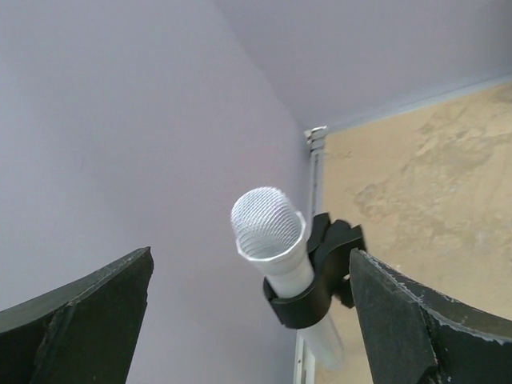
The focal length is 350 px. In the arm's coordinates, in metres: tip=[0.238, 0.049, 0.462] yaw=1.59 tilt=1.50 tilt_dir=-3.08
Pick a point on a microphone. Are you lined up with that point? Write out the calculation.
Microphone: at (267, 222)
Spot straight below the gripper: below the picture
Offset right in the picture ~ -0.020 m
Offset up in the picture ~ 0.047 m
Picture right, in the arm's axes = (cos(yaw), sin(yaw)) = (cos(1.59), sin(1.59)) = (-0.019, 1.000)
Picture up, in the arm's axes = (-sin(yaw), cos(yaw)) = (-1.000, -0.019)
Move = offset right * picture right + offset up * picture up = -0.020 * (-0.019, 1.000) + 0.047 * (-1.000, -0.019) = (-0.047, -0.021) m
Goal = tip + move = (0.238, 0.049) + (-0.047, -0.021) = (0.191, 0.028) m
Distance to move = sqrt((-0.047)**2 + (-0.021)**2) = 0.051 m
Lined up (within 0.02 m)? 0.051 >= 0.02, so no
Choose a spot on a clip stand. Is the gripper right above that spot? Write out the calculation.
Clip stand: at (300, 311)
Spot straight below the gripper: below the picture
Offset right in the picture ~ -0.043 m
Offset up in the picture ~ 0.019 m
Picture right, in the arm's axes = (cos(yaw), sin(yaw)) = (cos(1.59), sin(1.59)) = (-0.019, 1.000)
Picture up, in the arm's axes = (-sin(yaw), cos(yaw)) = (-1.000, -0.019)
Move = offset right * picture right + offset up * picture up = -0.043 * (-0.019, 1.000) + 0.019 * (-1.000, -0.019) = (-0.018, -0.043) m
Goal = tip + move = (0.238, 0.049) + (-0.018, -0.043) = (0.220, 0.006) m
Distance to move = sqrt((-0.018)**2 + (-0.043)**2) = 0.047 m
Lined up (within 0.02 m)? 0.047 >= 0.02, so no
